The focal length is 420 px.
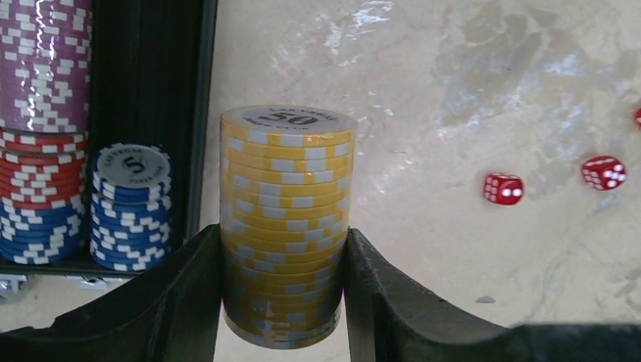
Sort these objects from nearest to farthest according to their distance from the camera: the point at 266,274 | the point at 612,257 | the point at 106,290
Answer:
the point at 266,274
the point at 106,290
the point at 612,257

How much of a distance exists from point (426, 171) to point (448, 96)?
0.160 ft

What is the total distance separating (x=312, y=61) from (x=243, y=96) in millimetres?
45

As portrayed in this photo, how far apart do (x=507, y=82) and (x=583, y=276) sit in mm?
158

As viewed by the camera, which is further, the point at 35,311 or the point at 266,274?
the point at 35,311

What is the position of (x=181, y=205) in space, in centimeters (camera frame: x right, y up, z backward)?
(-7.3, -1.3, -21.9)

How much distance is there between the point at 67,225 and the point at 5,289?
7.3 cm

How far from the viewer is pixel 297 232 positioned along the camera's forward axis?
0.11 metres

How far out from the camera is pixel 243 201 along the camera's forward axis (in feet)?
0.38

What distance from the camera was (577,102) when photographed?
0.911 feet

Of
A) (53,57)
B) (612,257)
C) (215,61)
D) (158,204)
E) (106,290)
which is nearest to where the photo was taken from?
(53,57)

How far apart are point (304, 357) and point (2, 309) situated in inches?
7.47

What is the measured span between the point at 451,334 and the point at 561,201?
274 mm

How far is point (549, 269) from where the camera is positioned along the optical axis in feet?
1.01

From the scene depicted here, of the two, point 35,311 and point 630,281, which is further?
point 630,281

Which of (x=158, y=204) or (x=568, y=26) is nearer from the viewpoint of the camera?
(x=158, y=204)

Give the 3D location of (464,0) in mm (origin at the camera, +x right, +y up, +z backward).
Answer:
(85, 108, -248)

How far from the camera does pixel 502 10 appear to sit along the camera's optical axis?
25.4 centimetres

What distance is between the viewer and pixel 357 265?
109mm

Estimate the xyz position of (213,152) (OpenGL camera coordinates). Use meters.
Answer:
(-0.063, 0.017, -0.245)

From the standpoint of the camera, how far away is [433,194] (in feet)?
0.91

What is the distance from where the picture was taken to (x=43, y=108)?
18.1 centimetres

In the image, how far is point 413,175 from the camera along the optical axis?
0.27 metres
